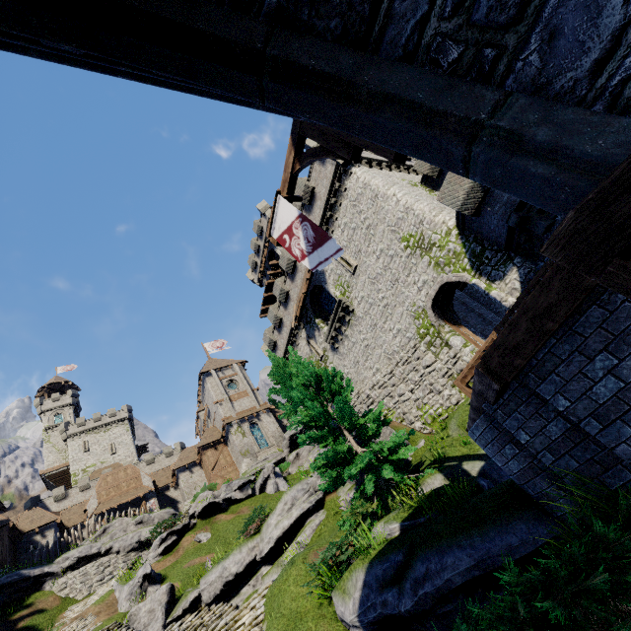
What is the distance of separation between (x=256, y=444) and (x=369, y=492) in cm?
3189

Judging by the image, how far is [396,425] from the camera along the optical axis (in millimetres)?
17625

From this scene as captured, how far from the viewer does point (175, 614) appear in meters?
14.5

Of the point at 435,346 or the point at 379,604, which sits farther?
the point at 435,346

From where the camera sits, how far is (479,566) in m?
5.39

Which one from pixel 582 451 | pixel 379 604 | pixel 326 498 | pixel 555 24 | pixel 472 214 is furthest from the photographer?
pixel 326 498

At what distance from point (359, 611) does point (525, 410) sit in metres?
5.91

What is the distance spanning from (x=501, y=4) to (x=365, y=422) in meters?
12.8

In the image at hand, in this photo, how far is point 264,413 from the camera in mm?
42062

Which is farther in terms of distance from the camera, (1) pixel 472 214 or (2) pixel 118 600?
(2) pixel 118 600

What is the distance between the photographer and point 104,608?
17422 mm

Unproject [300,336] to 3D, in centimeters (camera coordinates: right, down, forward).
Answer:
(-137, 190, 2822)

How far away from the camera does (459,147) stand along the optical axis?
1.91 m

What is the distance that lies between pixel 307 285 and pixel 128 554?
26.5 metres

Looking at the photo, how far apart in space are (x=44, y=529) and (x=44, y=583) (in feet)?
38.5

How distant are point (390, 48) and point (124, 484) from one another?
46.9 m

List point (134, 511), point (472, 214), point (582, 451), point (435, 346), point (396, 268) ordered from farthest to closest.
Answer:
1. point (134, 511)
2. point (396, 268)
3. point (435, 346)
4. point (472, 214)
5. point (582, 451)

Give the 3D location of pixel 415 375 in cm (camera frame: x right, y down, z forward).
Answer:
(582, 347, 1834)

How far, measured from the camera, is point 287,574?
10820 mm

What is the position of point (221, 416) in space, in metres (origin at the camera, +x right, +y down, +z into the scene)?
(-12.25, 13.14, 41.03)

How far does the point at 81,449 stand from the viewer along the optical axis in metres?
57.1

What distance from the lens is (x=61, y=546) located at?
2711 cm

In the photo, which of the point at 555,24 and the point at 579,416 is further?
the point at 579,416
